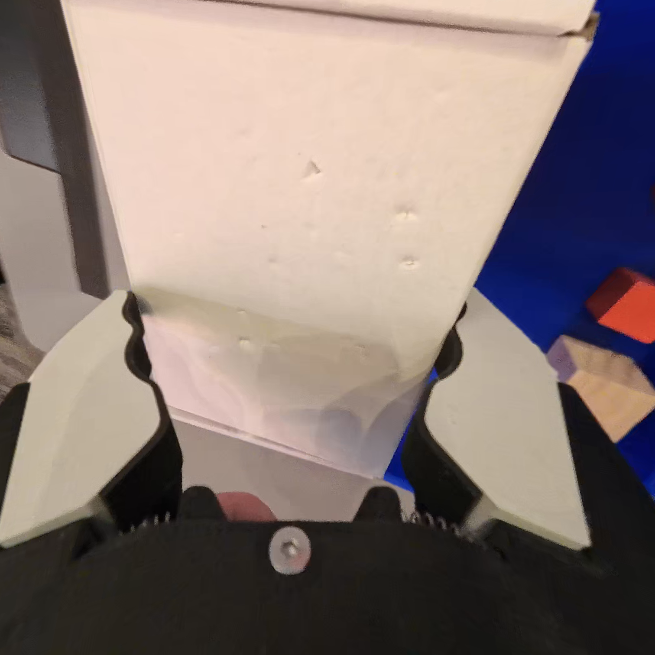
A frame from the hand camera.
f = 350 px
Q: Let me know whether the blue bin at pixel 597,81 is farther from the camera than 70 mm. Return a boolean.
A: true
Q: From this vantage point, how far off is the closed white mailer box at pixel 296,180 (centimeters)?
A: about 8.1 cm
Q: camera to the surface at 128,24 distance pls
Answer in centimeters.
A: about 6.6 cm
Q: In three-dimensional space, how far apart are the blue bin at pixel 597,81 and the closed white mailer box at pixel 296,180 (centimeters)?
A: about 17.9 cm
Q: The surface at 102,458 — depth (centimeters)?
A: about 6.2 cm
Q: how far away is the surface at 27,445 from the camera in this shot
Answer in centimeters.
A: about 6.3 cm
